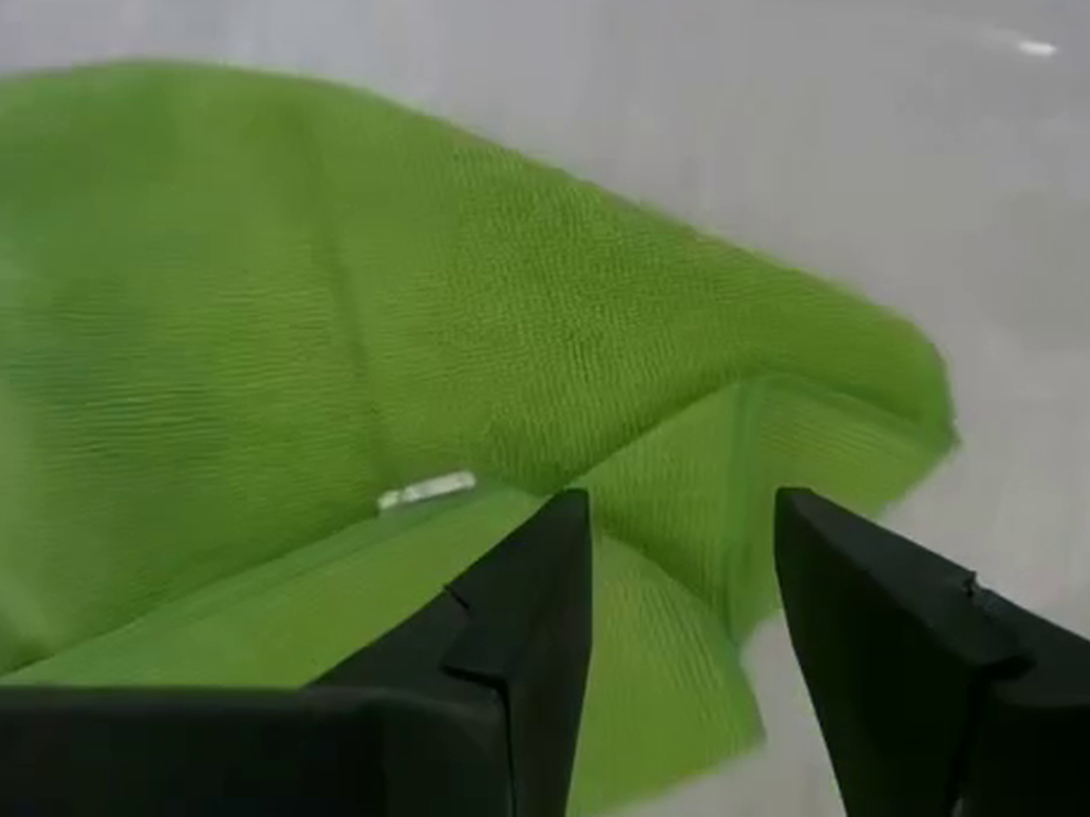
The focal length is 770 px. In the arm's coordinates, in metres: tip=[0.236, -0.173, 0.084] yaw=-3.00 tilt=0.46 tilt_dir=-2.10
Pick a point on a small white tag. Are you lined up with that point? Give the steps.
Small white tag: at (451, 484)
Where the gripper would land: (557, 483)
Gap right in the picture ≈ -0.025 m
Gap up in the picture ≈ 0.001 m
Picture right, in the arm's axes = (cos(yaw), sin(yaw)) = (cos(-3.00), sin(-3.00)) = (-0.990, -0.141)
Picture up, in the arm's axes = (-sin(yaw), cos(yaw)) = (0.141, -0.990)
Move = gap right · picture right + gap up · picture up = -0.025 · (-0.990, -0.141) + 0.001 · (0.141, -0.990) = (0.025, 0.003) m
New position = tip + move = (0.236, -0.173) + (0.025, 0.003) = (0.261, -0.170) m
Distance to move = √(0.025² + 0.003²) = 0.025 m
Lined up (within 0.02 m)? 0.025 ≥ 0.02, so no
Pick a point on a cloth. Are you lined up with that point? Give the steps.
Cloth: at (235, 304)
Where the gripper would land: (557, 483)
Gap right in the picture ≈ -0.071 m
Gap up in the picture ≈ 0.040 m
Picture right, in the arm's axes = (cos(yaw), sin(yaw)) = (cos(-3.00), sin(-3.00)) = (-0.990, -0.141)
Picture up, in the arm's axes = (-sin(yaw), cos(yaw)) = (0.141, -0.990)
Move = gap right · picture right + gap up · picture up = -0.071 · (-0.990, -0.141) + 0.040 · (0.141, -0.990) = (0.076, -0.030) m
New position = tip + move = (0.236, -0.173) + (0.076, -0.030) = (0.312, -0.203) m
Distance to move = √(0.076² + (-0.030)²) = 0.082 m
Lined up (within 0.02 m)? 0.082 ≥ 0.02, so no
